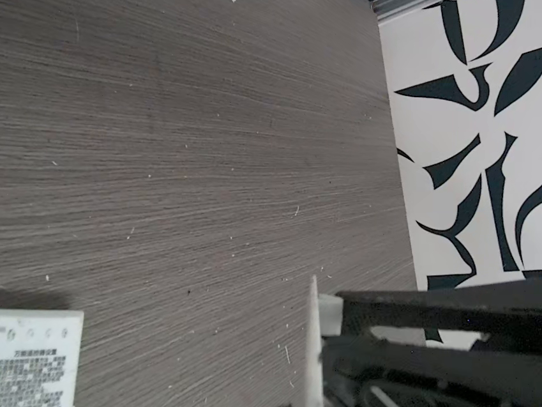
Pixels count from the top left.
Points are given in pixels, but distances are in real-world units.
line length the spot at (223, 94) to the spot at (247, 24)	9 cm
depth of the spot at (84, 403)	27 cm
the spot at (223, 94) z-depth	40 cm
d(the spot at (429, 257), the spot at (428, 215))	7 cm
